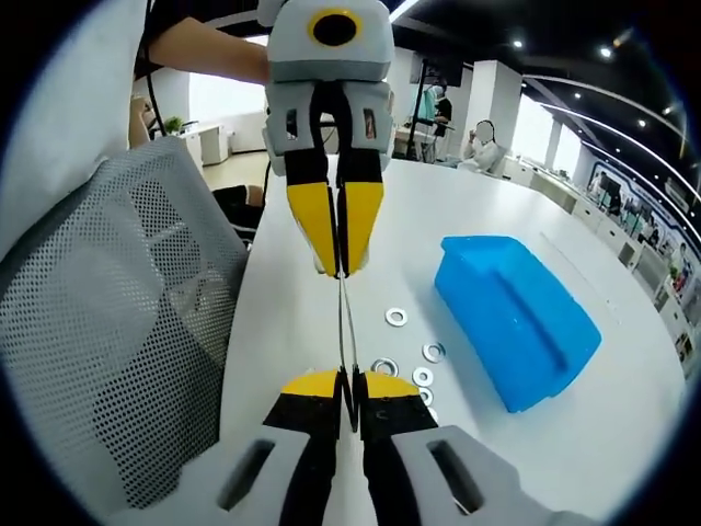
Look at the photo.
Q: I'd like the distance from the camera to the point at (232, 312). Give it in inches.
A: 8 inches
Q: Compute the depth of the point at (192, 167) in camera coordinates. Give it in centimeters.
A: 17 centimeters
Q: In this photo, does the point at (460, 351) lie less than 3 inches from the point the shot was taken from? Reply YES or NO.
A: NO
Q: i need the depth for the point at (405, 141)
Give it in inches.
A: 84 inches
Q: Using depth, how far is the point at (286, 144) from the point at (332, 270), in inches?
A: 3 inches
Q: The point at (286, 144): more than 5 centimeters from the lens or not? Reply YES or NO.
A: YES
